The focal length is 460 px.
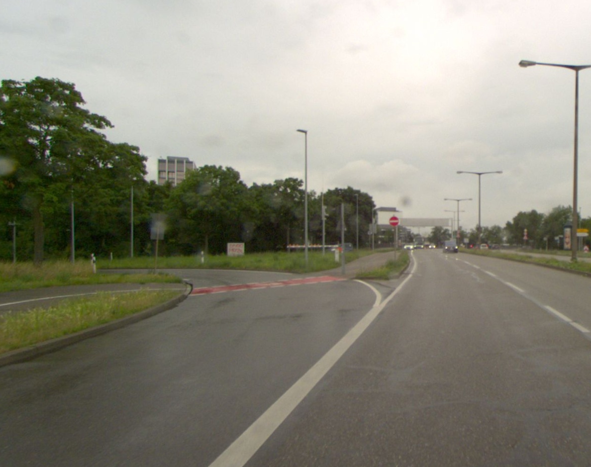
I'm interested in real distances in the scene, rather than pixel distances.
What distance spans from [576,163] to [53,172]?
25812mm

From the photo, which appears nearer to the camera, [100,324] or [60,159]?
[100,324]

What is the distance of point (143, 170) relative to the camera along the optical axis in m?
32.8

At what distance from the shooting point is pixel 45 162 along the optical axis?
3105 centimetres

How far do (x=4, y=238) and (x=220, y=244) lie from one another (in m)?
26.3

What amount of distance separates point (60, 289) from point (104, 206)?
34845 mm

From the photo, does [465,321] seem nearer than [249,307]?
Yes

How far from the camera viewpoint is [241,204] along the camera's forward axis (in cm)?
6638

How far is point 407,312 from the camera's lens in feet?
33.2

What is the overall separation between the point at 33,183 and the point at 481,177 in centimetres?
4355

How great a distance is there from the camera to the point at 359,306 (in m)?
11.9

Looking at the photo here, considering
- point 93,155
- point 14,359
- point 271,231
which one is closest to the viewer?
point 14,359

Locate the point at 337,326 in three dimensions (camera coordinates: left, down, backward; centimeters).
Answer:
(-91, 186, -929)

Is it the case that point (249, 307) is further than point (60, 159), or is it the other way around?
point (60, 159)

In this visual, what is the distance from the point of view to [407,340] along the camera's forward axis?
737cm

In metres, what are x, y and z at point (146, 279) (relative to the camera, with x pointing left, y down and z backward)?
(6.48, 2.23, -24.94)

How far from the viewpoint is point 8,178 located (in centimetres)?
2656

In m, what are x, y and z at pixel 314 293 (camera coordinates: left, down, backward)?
(-0.79, 2.00, -15.66)

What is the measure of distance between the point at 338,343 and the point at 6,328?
19.4 feet

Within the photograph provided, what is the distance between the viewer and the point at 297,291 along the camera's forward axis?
55.6 ft

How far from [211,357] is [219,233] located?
6888 centimetres

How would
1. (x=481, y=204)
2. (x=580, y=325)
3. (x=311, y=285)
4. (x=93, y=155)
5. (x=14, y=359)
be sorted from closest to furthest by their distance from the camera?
(x=580, y=325)
(x=14, y=359)
(x=311, y=285)
(x=93, y=155)
(x=481, y=204)

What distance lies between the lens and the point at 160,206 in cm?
7796
